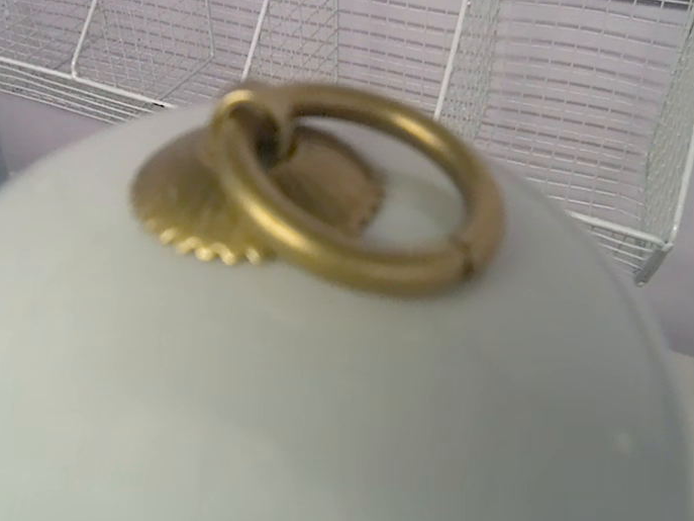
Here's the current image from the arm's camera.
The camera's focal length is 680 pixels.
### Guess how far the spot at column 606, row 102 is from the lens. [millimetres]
Maybe 415 mm.

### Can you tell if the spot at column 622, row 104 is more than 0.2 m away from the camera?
yep

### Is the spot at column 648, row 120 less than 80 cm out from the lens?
yep

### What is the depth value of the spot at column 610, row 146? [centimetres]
The camera is 42.9 cm from the spot at column 610, row 146.

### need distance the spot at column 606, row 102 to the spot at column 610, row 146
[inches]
Best guess: 1.1 in.

